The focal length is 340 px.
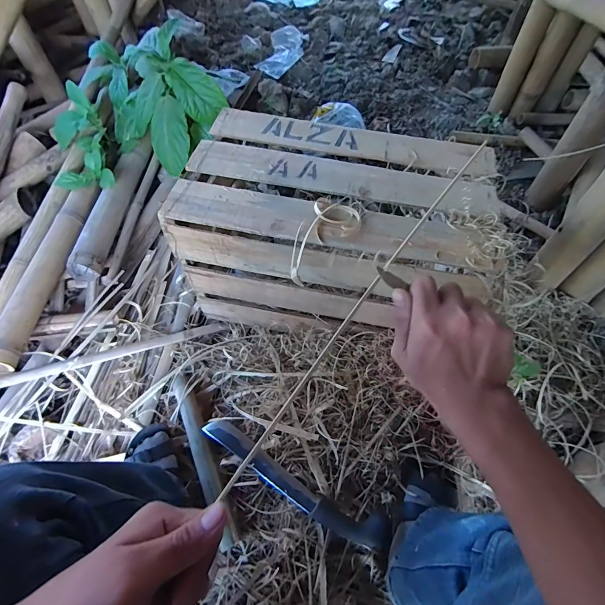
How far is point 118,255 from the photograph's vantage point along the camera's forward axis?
0.925 metres

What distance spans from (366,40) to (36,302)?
1851 millimetres

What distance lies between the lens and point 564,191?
3.508 feet

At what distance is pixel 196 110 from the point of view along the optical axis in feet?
3.132

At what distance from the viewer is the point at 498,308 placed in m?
0.595

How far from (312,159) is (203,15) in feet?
5.508

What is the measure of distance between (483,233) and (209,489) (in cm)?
67.5

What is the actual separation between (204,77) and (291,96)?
56.9 centimetres

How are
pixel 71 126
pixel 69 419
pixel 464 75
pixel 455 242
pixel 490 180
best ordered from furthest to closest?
pixel 464 75 → pixel 71 126 → pixel 69 419 → pixel 490 180 → pixel 455 242

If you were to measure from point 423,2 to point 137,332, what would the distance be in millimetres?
2342

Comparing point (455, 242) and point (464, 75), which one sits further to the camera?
point (464, 75)

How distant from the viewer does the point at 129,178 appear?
3.460ft

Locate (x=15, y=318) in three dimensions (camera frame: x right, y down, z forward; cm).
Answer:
(-63.3, 3.5, 74.6)

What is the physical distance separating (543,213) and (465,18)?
4.547ft

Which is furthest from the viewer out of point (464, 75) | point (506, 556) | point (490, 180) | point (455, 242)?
point (464, 75)

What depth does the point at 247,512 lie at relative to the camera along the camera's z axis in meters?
0.652

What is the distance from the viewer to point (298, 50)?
5.250ft

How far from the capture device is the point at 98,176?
99.6 cm

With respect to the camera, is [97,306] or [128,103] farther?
[128,103]

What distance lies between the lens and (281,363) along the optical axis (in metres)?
0.774

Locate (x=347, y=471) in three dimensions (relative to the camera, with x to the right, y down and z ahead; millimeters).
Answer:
(88, 330, 662)

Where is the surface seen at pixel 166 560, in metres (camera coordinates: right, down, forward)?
(-0.078, 0.148, 0.194)

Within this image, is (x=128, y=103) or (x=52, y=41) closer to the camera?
(x=128, y=103)
